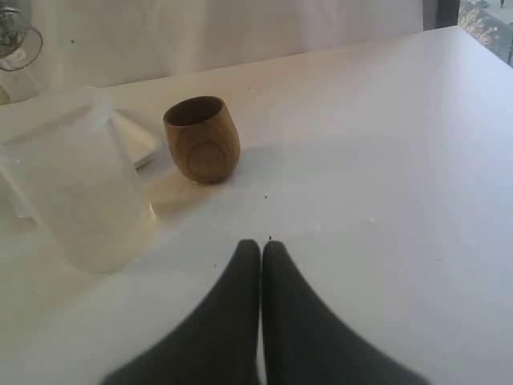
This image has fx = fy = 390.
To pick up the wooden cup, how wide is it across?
Something like 7.9 cm.
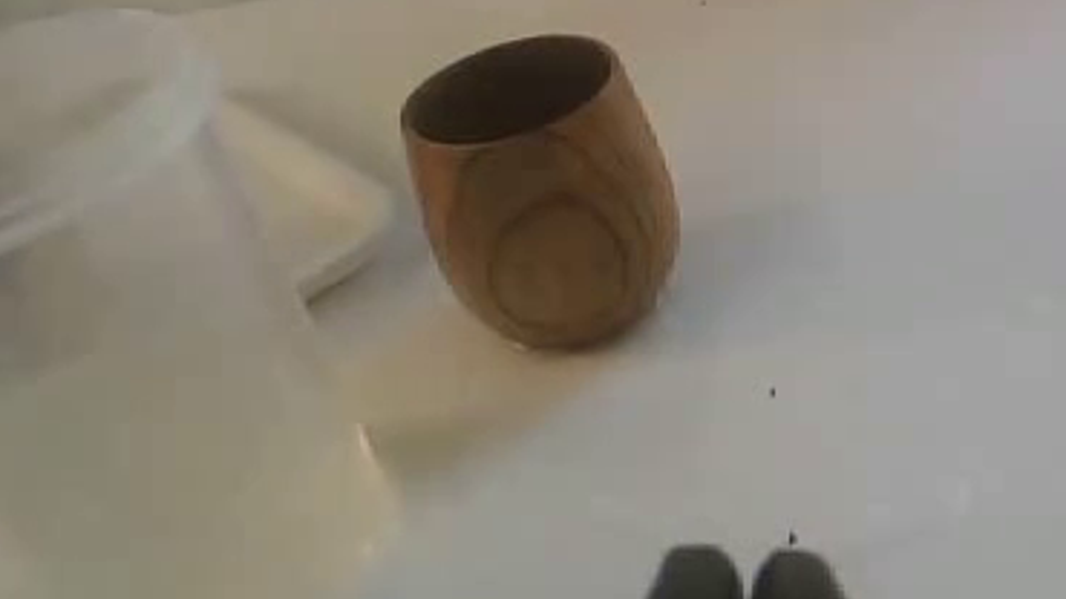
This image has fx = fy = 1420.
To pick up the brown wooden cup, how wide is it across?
Something like 7.9 cm.
